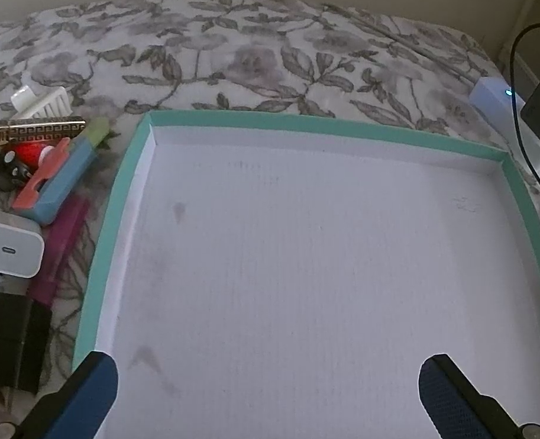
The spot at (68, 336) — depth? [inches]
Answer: 7.0 inches.
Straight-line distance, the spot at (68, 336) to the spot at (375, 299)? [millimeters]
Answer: 182 millimeters.
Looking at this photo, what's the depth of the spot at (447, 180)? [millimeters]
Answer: 269 millimeters.
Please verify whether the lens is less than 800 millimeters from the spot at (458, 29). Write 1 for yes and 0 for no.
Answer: 1
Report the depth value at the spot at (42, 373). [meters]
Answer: 0.164 meters.
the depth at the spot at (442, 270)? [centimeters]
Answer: 22.2 centimeters.
